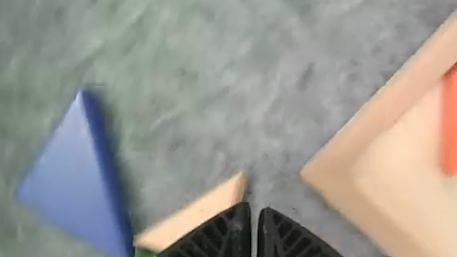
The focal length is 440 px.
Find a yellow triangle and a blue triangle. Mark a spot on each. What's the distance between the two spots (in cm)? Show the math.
Yellow triangle: pixel (156, 239), depth ≈ 15.9 cm
Blue triangle: pixel (70, 185), depth ≈ 15.2 cm
Gap across the image ≈ 3.4 cm
Depth gap = 15.9 - 15.2 = 0.7 cm
Distance = √(gap across the image² + depth gap²) = √(3.4² + 0.7²) = 3.5 cm
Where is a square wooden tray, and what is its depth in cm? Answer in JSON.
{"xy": [452, 229], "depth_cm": 16.7}
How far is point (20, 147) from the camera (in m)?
0.157
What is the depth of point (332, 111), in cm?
15.6
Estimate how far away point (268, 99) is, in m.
0.154
